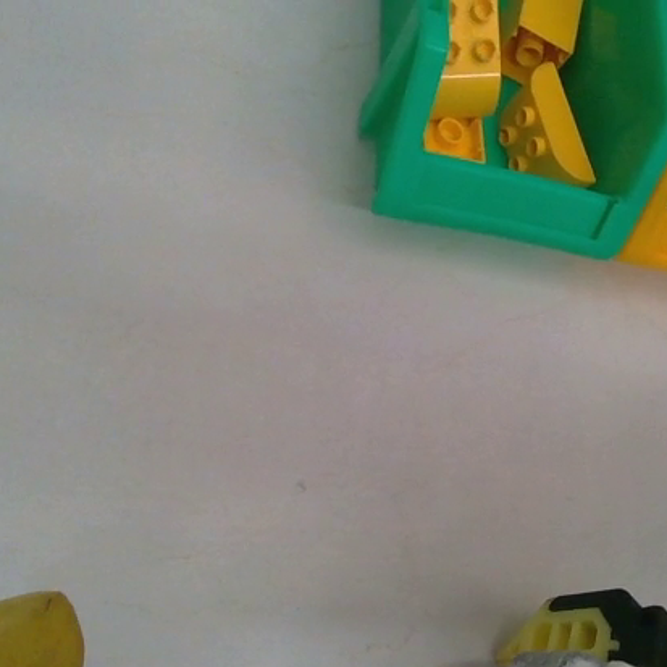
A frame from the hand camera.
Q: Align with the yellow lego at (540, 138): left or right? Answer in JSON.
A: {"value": "right"}
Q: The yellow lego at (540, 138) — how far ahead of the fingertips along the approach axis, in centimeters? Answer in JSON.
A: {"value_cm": 24.7}
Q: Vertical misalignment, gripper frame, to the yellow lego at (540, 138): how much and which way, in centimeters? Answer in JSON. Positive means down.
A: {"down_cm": -4.9}
